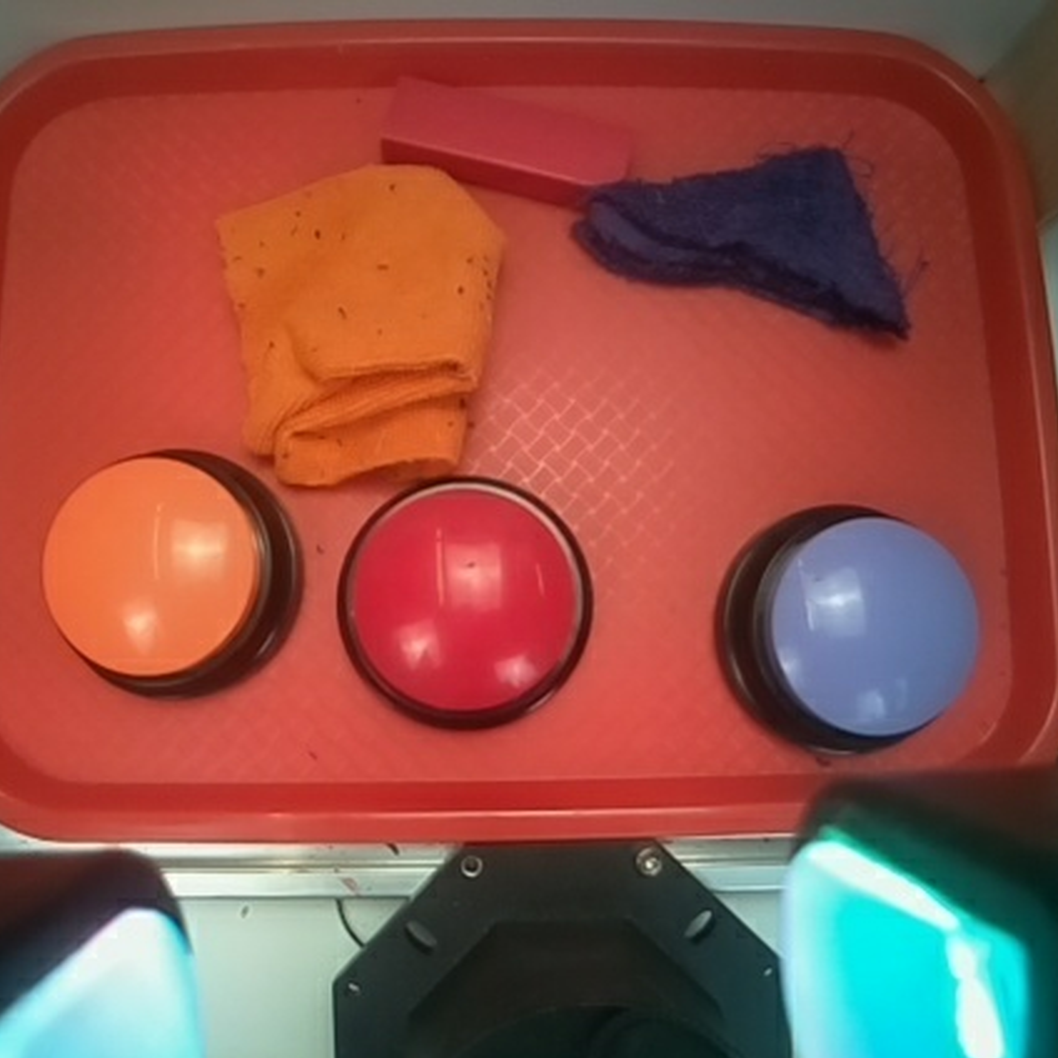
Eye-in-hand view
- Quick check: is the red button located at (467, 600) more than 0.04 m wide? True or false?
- true
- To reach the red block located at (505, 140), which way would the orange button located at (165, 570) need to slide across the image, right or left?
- right
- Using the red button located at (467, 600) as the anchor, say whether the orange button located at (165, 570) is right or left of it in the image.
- left
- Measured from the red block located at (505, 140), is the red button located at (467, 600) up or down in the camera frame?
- down
